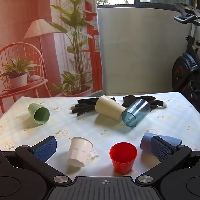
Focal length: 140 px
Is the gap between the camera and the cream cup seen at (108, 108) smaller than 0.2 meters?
no
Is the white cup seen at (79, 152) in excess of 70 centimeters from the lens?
no
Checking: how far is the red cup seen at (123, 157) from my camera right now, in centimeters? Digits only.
34.0
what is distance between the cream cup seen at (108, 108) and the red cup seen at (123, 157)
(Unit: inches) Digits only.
8.3
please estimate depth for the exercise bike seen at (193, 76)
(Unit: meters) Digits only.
0.997
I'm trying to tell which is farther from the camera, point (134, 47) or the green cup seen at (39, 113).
point (134, 47)
